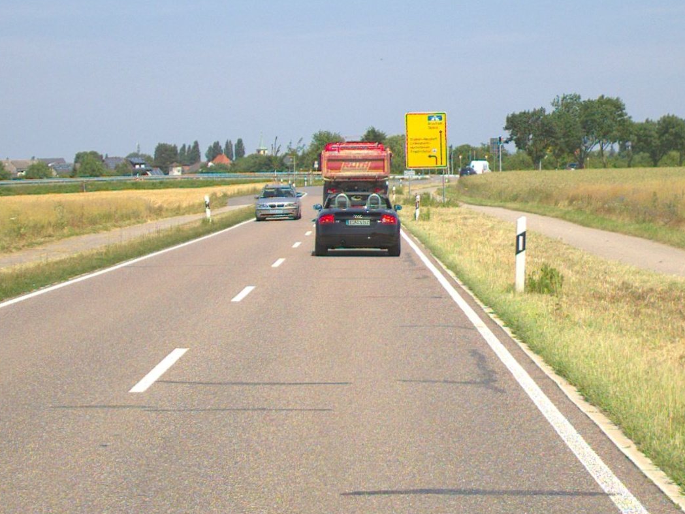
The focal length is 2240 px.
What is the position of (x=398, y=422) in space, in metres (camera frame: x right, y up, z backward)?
(0.35, -1.04, -14.12)

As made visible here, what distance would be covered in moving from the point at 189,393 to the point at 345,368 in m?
2.39

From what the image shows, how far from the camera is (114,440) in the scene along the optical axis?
13.1 meters

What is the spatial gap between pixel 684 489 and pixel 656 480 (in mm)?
539

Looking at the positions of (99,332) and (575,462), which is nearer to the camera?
(575,462)

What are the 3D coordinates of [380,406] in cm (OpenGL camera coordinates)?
(25, -100, -1509)

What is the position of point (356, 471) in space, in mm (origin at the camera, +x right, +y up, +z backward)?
(75, -1119, -11760)

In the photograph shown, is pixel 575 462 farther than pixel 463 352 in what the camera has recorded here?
No

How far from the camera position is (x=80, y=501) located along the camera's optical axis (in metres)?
10.8

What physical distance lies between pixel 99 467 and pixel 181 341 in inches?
361

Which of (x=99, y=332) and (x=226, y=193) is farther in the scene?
(x=226, y=193)

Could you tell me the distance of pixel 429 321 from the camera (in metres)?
24.2

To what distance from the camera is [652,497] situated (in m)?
11.0

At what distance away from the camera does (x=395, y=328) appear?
23.1m

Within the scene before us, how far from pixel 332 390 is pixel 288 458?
389cm

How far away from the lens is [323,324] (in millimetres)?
23469

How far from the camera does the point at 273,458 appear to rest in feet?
40.4

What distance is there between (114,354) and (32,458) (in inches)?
279

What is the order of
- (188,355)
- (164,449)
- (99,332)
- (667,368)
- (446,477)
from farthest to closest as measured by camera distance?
(99,332), (188,355), (667,368), (164,449), (446,477)

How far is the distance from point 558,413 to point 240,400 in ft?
7.30

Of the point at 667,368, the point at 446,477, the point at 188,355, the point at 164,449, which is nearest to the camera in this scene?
the point at 446,477

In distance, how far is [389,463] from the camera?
12.1 metres

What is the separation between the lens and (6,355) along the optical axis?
63.1 ft
